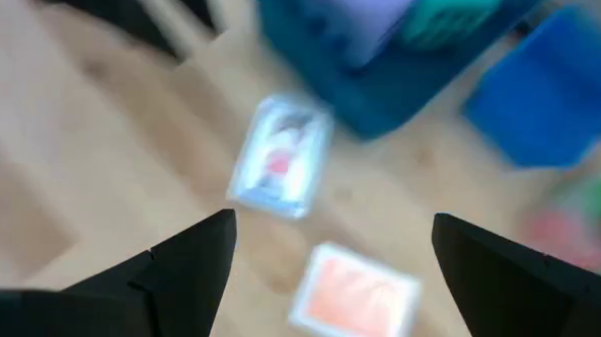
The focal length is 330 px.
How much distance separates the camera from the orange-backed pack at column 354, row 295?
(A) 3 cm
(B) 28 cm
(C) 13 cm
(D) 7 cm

(B)

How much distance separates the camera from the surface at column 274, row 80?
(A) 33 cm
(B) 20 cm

(A)

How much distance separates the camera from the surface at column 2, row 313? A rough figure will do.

4 cm

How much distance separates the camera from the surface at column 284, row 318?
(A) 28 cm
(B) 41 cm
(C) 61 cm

(A)

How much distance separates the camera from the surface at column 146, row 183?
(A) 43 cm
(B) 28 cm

(B)

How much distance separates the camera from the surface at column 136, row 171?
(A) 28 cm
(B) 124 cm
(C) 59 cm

(A)

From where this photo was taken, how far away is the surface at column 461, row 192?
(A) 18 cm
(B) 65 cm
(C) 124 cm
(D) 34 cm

(D)

